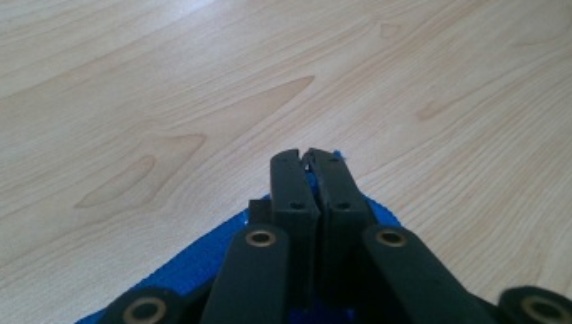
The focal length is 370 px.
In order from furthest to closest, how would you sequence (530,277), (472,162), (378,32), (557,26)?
1. (557,26)
2. (378,32)
3. (472,162)
4. (530,277)

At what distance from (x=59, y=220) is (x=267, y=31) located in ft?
0.48

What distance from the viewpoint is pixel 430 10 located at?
10.29 inches

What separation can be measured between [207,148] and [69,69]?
0.255ft

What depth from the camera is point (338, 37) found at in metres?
0.23

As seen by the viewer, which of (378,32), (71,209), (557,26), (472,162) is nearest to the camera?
(71,209)

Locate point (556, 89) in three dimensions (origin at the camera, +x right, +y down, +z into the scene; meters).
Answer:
(0.181, -0.048, 0.251)

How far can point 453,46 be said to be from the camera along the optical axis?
248 mm

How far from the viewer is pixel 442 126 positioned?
0.686 feet

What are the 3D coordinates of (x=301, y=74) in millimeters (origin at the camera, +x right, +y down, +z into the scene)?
(8, -48, 203)

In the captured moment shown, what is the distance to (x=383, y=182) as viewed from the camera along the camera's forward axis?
0.18 metres

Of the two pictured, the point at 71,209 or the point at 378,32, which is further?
the point at 378,32

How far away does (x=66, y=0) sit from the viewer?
188 millimetres

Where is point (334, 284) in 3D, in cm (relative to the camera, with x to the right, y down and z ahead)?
(1.1, 2.7, 8.2)

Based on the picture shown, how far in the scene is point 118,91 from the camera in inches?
6.68

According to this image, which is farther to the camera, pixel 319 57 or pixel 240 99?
pixel 319 57

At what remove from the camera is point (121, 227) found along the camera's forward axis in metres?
0.14

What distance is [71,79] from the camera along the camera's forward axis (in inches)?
6.55

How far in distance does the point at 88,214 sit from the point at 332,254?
10.7 cm

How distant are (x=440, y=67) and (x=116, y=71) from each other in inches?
7.51

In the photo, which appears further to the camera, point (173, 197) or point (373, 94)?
point (373, 94)

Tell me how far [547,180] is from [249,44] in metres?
0.18

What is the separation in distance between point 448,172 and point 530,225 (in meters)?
0.05
